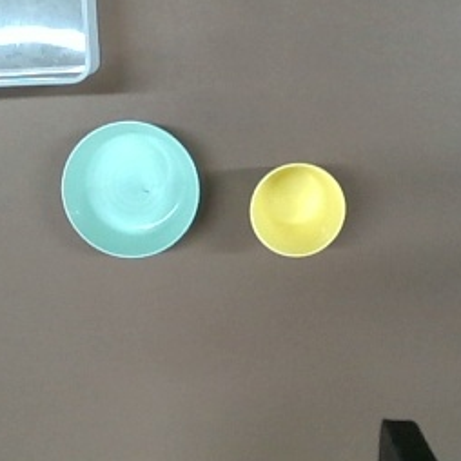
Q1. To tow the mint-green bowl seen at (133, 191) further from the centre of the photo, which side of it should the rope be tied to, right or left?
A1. left

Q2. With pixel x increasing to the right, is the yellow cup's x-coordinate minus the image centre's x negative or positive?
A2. positive

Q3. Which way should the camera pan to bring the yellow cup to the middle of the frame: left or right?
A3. right

